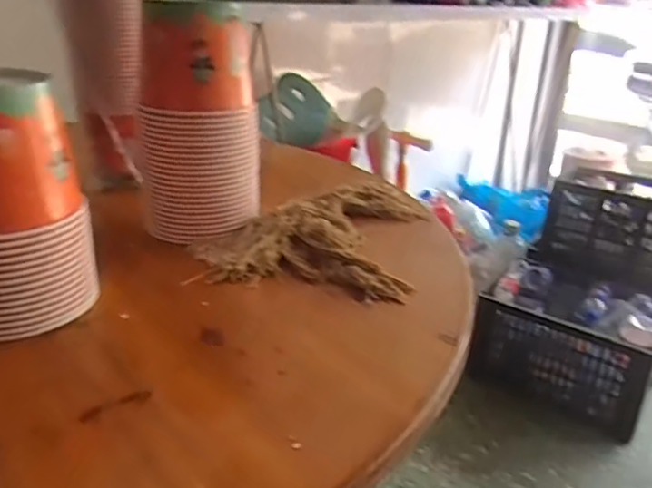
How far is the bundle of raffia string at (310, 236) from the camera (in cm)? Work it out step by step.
Opposite edges: (196, 258), (410, 284)
Actual size ≈ 31.0 cm
Size in the image = √((410 - 196)² + (284 - 258)²) = 216 px
Focal length ≈ 600 px
Depth = focal length × actual size / size in the image = 600 × 31.0 / 216 = 86.1 cm
